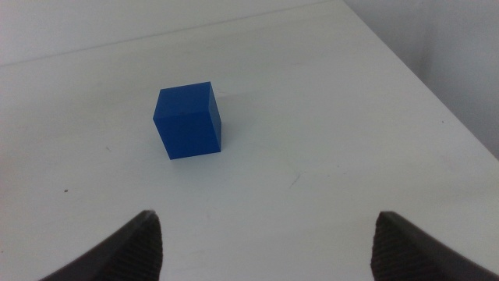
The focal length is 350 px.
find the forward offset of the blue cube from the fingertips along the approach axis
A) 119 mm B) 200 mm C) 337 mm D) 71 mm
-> B
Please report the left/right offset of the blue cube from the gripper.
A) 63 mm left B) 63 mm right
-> A
